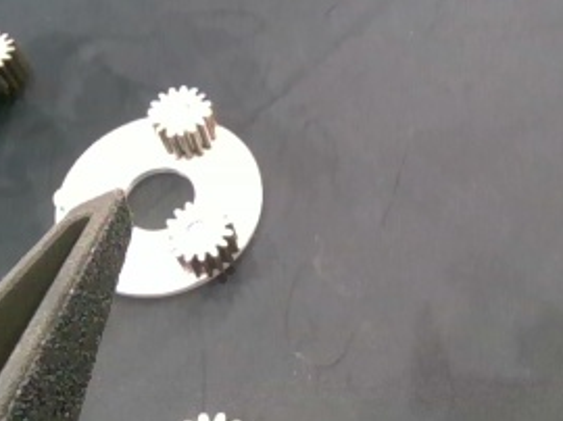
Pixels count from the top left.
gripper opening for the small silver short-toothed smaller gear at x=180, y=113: 1.5 in
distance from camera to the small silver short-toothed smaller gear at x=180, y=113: 17.9 in
